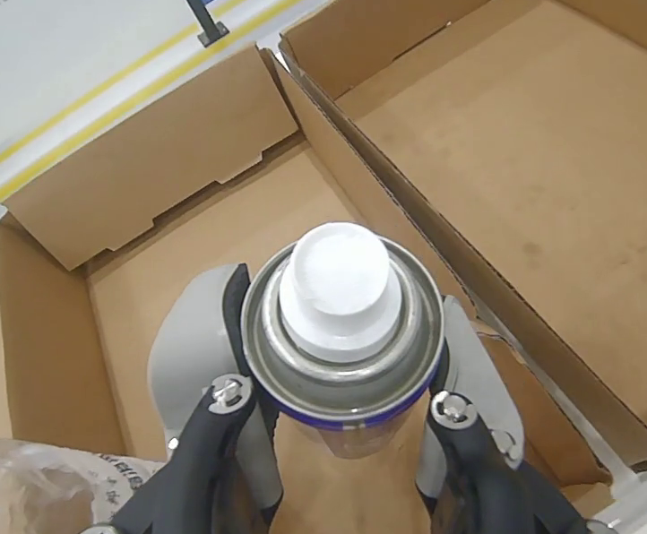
Prompt: For this image, is the point at <522, 286> less than 20 in away from the camera? Answer in JSON.
Response: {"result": true}

Prompt: Quick one: the point at <534, 338> nearer the lens than the point at <53, 423>? Answer in JSON.
Response: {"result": true}

Prompt: Can you measure the point at <199, 65> to the spray can @ <333, 314>? Give it in inches. Answer in JSON.
Response: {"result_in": 87.6}

Prompt: Give the depth of the spray can @ <333, 314> relative to the camera. Give it in inches. Answer in JSON.
Response: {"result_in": 3.3}

